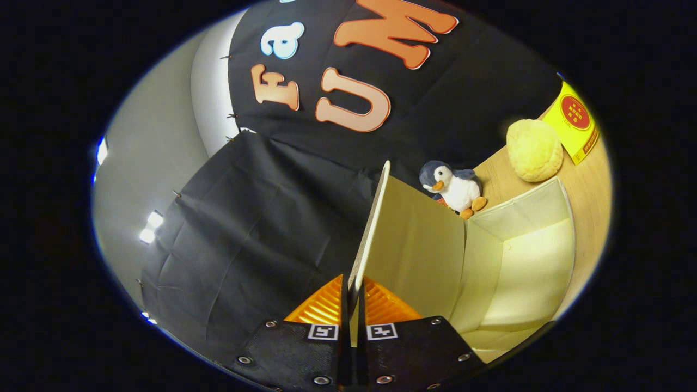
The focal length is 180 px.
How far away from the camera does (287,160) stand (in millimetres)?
949

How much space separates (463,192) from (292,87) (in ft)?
2.642

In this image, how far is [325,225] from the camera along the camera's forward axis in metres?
0.808

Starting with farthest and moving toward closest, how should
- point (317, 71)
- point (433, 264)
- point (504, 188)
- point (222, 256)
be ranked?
point (222, 256) → point (317, 71) → point (504, 188) → point (433, 264)

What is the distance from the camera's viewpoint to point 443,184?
438 mm

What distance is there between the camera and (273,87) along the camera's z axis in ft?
2.003

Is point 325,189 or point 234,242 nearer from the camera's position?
point 234,242

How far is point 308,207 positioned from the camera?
831 millimetres

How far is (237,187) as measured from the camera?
2.552ft

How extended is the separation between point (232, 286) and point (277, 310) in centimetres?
21.8

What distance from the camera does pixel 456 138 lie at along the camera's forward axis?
0.555m

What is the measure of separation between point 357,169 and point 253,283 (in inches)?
32.33

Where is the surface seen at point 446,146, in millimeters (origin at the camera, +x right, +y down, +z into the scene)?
(373, -261, 610)

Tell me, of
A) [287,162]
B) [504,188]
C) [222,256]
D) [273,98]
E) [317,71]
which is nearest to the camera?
[504,188]

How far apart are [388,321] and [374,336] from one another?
21 mm

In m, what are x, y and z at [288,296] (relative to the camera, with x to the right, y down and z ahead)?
(-0.256, 0.422, 0.581)

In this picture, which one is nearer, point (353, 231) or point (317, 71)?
point (317, 71)

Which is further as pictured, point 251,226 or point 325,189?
point 325,189

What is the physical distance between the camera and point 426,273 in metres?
0.179

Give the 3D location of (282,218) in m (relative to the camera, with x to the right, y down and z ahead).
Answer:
(-0.323, 0.077, 0.767)

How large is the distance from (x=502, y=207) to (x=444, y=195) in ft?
0.881

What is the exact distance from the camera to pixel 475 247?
0.782 feet

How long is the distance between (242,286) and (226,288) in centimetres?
8.0
